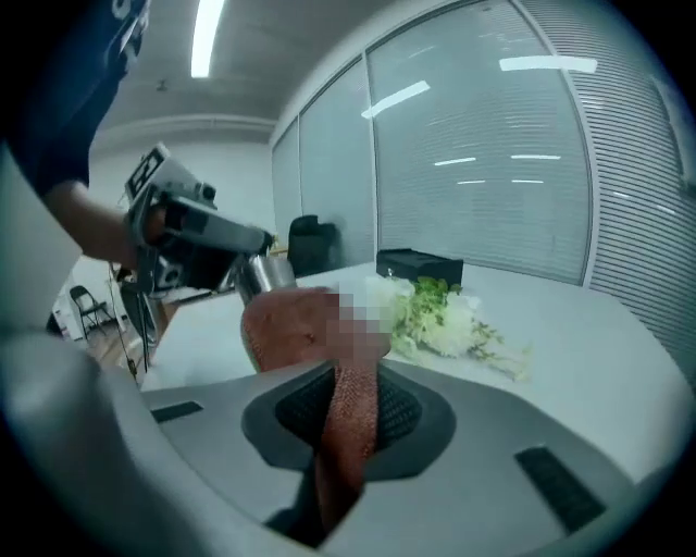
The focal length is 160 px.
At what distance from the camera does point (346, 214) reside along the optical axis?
1.252 m

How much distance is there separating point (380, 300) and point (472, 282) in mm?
402

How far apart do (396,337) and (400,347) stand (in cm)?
1.4

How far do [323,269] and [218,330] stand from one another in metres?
1.167

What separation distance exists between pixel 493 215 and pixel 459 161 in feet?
0.962

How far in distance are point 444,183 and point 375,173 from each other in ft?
1.472

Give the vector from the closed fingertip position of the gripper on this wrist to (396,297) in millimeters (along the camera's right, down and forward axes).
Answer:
(63, -26, 93)

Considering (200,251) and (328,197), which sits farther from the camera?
(328,197)

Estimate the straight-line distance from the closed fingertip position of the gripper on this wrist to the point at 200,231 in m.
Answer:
0.149

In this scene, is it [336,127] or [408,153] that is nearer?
[408,153]

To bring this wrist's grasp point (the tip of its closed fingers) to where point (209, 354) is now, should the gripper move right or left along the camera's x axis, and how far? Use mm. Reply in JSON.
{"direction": "left", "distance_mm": 209}

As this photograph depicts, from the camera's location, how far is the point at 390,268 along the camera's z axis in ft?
1.530

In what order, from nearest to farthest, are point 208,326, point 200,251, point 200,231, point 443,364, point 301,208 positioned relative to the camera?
1. point 200,231
2. point 200,251
3. point 443,364
4. point 208,326
5. point 301,208

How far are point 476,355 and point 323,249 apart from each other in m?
1.306

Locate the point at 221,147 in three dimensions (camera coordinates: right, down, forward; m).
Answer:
(-2.106, -2.087, 1.833)

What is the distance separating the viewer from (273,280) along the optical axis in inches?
5.13

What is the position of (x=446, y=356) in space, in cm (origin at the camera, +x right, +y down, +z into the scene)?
(12.2, 10.3, 18.2)

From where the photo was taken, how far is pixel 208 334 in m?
0.237

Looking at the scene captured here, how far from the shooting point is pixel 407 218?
0.875m

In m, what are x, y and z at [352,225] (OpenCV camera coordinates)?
(0.011, -0.385, 1.222)

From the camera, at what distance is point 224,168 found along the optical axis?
1.955 meters

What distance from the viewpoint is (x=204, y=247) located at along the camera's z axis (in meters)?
0.133

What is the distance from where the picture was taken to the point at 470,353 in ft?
0.593

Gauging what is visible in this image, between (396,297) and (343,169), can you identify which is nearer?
(396,297)

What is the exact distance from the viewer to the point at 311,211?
5.345ft

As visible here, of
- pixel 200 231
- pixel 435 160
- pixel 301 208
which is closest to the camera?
pixel 200 231

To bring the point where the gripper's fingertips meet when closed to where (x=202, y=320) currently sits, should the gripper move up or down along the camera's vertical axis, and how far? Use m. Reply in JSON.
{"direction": "down", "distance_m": 0.044}
